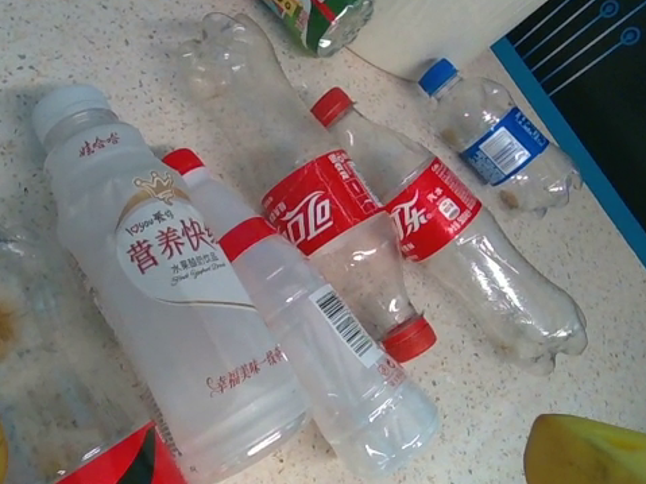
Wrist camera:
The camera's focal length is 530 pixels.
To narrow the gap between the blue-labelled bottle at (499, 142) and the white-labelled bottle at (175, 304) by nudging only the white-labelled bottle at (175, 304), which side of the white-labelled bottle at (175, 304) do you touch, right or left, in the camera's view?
Left.
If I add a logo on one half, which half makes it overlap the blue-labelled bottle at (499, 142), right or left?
Right.
